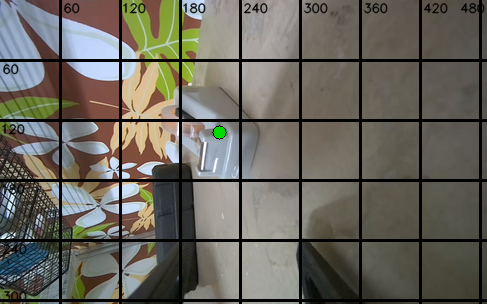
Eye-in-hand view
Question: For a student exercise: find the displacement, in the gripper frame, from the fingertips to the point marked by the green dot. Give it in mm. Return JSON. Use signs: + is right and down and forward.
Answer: {"right_mm": -19, "down_mm": -41, "forward_mm": 62}

